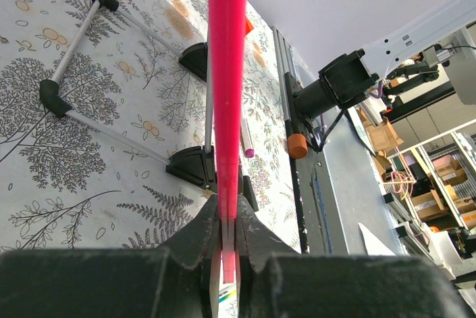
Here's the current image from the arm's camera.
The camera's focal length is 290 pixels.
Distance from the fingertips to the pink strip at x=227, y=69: ten centimetres.
